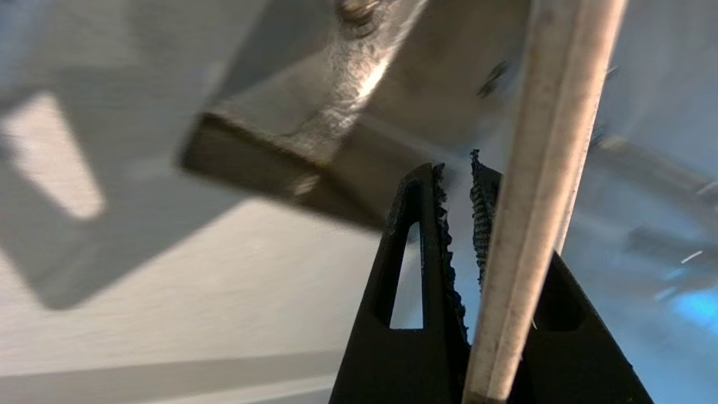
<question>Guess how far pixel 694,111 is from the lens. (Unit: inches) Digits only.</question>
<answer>24.1</answer>
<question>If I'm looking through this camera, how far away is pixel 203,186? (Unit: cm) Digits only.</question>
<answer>36.3</answer>
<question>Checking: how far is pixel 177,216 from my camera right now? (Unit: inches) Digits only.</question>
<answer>14.2</answer>
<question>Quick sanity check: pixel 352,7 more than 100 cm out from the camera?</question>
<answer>no</answer>
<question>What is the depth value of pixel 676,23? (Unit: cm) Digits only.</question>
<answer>64.5</answer>
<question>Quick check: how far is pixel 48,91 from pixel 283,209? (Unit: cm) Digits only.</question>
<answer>20.1</answer>
